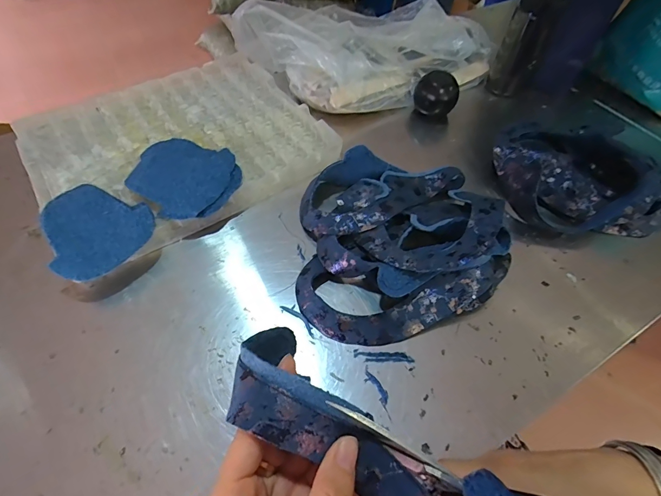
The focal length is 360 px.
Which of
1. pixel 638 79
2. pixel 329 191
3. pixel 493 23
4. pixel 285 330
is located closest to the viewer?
pixel 285 330

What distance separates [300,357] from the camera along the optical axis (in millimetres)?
419

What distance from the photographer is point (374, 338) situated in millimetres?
429

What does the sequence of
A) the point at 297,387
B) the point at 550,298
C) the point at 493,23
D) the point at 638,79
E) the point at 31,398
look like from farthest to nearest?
the point at 493,23 → the point at 638,79 → the point at 550,298 → the point at 31,398 → the point at 297,387

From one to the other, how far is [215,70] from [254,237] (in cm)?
44.4

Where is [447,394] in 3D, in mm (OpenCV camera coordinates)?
(132, 165, 402)

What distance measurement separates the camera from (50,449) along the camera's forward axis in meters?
0.365

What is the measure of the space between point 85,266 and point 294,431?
1.284 feet

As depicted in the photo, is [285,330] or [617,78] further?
[617,78]

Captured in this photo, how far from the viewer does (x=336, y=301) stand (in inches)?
18.18

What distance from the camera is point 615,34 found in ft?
2.542

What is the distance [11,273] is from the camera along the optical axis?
47.7 cm

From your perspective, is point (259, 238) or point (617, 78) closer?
point (259, 238)

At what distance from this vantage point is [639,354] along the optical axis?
1.474 metres

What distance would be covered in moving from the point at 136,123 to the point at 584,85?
37.65 inches

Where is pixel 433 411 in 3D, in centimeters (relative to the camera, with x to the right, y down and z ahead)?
(11.3, 17.9, 39.1)

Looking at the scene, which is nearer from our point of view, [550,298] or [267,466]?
[267,466]

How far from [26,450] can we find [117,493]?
0.109 meters

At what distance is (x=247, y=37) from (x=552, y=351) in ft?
2.464

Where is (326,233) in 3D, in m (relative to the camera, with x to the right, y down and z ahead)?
(-0.006, -0.020, 0.499)

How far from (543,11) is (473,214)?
0.457 metres

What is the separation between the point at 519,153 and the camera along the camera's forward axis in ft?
1.924

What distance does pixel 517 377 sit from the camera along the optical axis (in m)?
0.416
